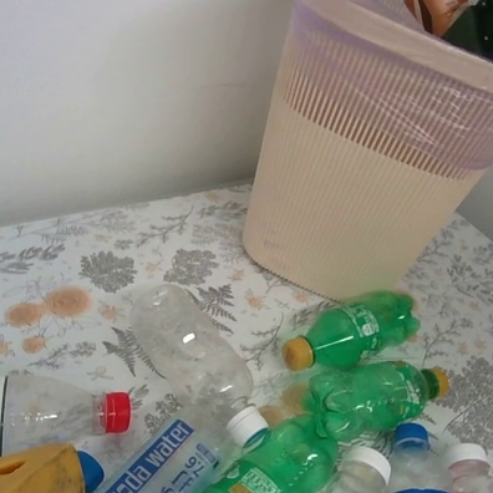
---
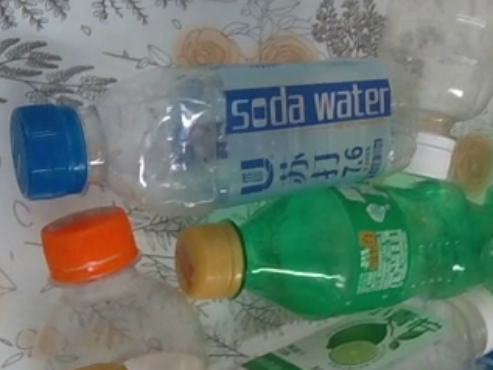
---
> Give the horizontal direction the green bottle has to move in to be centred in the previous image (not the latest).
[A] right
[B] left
[B] left
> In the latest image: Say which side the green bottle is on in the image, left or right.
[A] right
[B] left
[A] right
